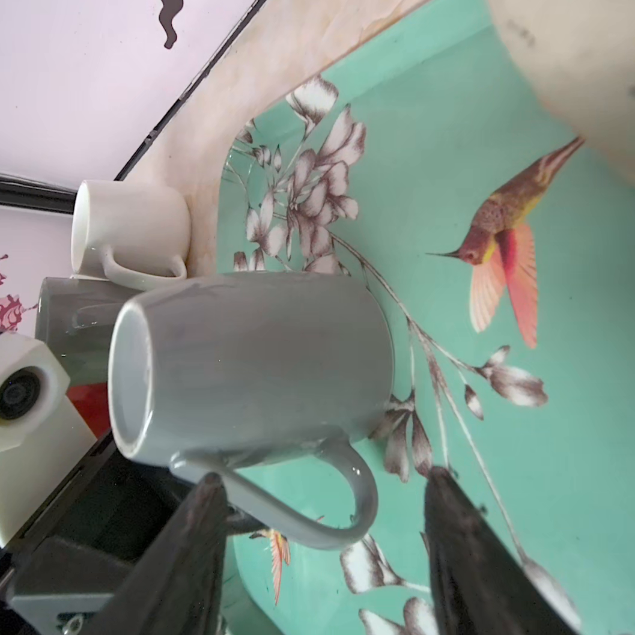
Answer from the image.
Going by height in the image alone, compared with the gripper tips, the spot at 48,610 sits lower.
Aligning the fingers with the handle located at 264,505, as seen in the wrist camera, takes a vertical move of 4.7 cm down.
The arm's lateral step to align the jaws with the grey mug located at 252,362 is 2.8 cm left.
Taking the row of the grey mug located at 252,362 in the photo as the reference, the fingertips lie below it.
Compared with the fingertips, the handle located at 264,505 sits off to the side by 2.2 cm left.
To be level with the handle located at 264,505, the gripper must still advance 3.0 cm.
